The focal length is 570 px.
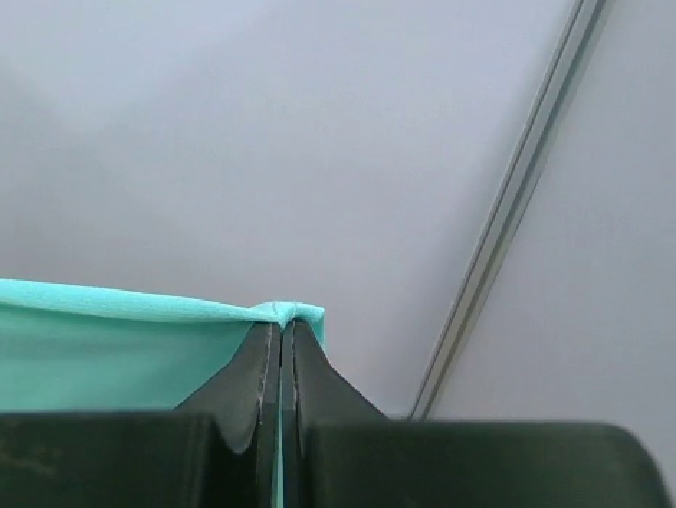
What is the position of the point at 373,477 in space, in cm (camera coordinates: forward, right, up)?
(3.3, 0.2, -1.3)

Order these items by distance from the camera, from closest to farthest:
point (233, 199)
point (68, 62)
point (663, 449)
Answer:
point (663, 449)
point (68, 62)
point (233, 199)

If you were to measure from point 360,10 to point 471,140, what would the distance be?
21.3 centimetres

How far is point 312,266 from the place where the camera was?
2.671 feet

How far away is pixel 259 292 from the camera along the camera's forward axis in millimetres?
831

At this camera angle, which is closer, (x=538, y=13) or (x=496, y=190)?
(x=538, y=13)

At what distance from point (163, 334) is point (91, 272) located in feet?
2.39

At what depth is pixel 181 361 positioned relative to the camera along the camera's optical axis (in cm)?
14.7

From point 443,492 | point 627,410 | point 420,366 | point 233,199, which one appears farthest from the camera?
point 420,366

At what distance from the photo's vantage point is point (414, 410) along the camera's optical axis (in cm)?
94.7

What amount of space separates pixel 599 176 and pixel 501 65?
0.611 feet

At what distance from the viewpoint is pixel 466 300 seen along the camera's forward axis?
827 millimetres

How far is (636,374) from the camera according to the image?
49.4 cm

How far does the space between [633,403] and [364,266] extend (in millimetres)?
404

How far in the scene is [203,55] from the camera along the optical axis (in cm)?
66.3

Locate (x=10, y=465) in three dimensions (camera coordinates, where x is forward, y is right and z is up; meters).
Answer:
(0.031, -0.019, -0.012)

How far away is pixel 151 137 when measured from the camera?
70.7cm

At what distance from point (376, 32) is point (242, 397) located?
644 mm

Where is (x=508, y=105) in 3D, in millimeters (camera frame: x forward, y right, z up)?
(714, 209, 183)

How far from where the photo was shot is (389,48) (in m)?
0.67

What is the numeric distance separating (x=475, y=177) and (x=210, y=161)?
34.8 centimetres

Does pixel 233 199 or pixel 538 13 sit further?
pixel 233 199

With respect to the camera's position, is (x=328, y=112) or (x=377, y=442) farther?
(x=328, y=112)
